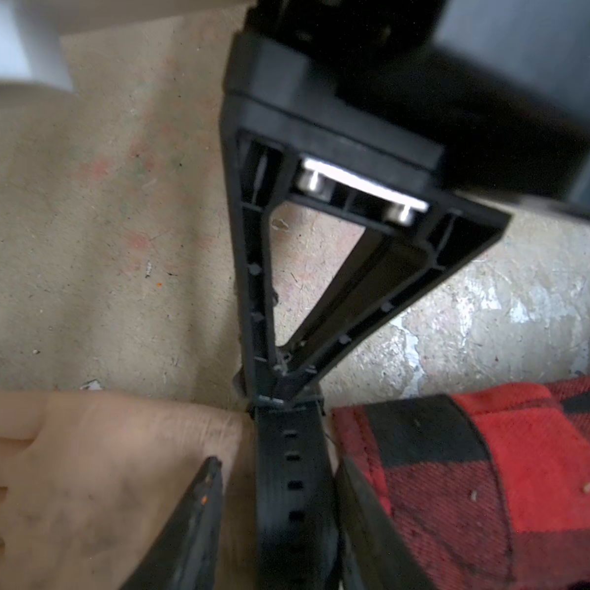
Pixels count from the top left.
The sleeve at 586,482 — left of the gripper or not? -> Nope
